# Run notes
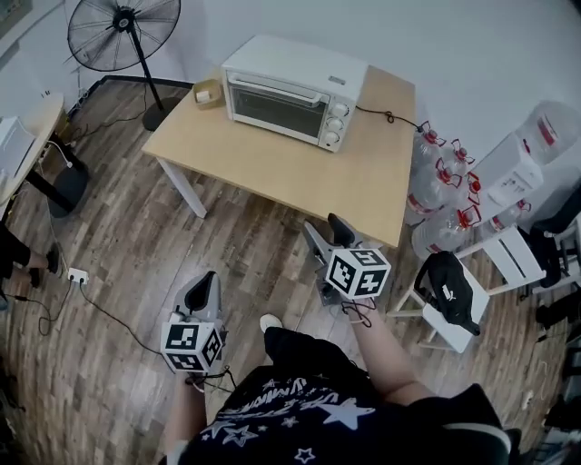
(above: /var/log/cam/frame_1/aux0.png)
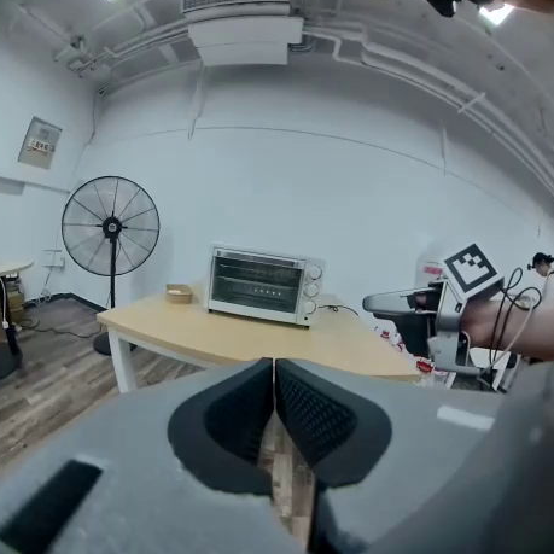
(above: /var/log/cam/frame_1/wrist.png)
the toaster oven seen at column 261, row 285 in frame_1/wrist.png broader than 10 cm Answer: yep
